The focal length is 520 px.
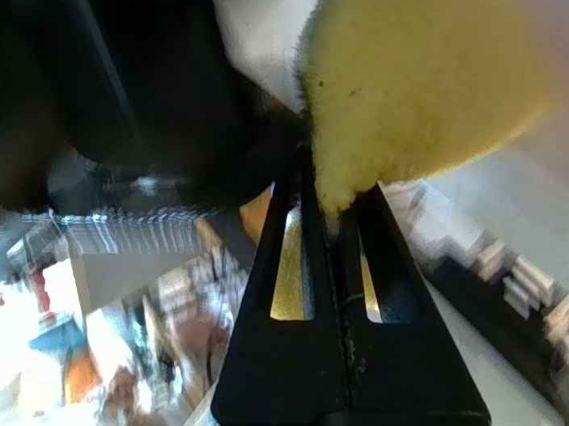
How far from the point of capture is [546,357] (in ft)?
1.486

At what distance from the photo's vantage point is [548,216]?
1.034ft

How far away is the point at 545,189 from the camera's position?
0.310 m

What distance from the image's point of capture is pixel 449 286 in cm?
47.3

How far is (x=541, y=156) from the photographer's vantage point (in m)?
0.305

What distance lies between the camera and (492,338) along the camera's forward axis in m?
0.446
